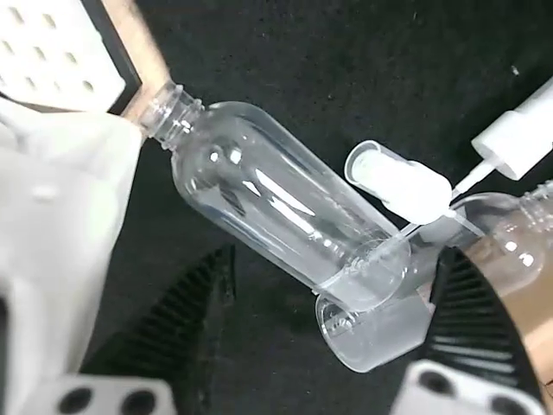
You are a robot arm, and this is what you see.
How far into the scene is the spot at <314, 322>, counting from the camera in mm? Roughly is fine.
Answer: 211 millimeters
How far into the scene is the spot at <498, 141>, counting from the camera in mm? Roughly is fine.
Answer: 164 millimeters
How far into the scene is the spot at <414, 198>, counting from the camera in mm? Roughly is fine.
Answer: 171 millimeters
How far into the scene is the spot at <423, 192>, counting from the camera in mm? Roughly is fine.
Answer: 170 millimeters
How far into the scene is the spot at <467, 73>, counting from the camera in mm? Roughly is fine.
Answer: 157 millimeters
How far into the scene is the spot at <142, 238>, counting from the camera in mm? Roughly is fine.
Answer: 176 millimeters
